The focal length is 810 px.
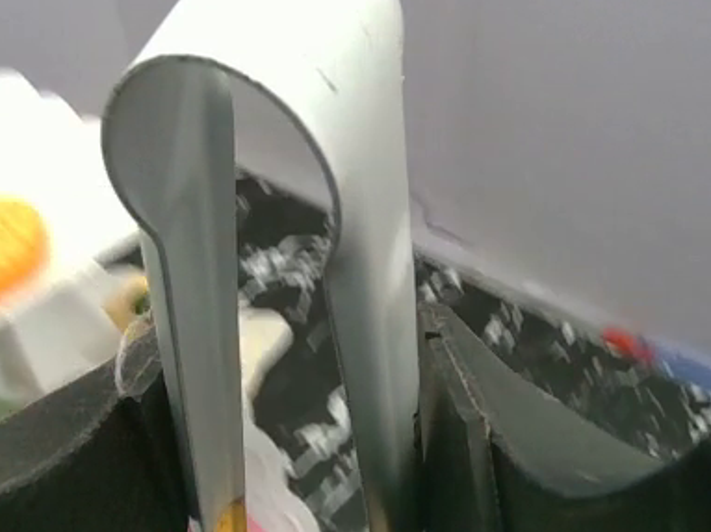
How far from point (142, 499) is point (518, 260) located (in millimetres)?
604

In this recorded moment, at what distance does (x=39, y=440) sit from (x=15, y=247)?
0.731 feet

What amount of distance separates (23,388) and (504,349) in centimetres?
36.3

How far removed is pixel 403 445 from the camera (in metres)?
0.11

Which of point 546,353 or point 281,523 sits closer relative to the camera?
point 281,523

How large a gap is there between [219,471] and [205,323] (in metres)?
0.03

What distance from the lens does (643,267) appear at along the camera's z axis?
597 millimetres

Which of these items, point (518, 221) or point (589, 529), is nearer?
point (589, 529)

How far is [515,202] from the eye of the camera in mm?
644

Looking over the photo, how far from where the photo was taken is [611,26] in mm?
521

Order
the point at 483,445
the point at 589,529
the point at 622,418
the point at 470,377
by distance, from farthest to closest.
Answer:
the point at 622,418, the point at 470,377, the point at 483,445, the point at 589,529

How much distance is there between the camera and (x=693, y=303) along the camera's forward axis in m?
0.58

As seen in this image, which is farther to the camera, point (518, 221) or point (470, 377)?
point (518, 221)

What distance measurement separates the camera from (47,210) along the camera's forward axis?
1.016ft

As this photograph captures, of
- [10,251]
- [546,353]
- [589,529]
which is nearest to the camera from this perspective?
[589,529]

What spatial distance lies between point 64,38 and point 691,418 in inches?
25.75

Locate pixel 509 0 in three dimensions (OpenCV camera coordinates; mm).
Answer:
(109, -187, 558)

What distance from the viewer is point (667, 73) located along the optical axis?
51.4 centimetres

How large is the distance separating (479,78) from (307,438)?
29.4cm

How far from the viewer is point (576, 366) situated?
598 mm

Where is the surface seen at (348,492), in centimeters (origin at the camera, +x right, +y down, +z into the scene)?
(-0.5, 14.3, 51.8)

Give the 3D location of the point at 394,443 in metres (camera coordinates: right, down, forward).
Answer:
(0.005, 0.023, 0.107)

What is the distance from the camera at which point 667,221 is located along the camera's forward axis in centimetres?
56.6
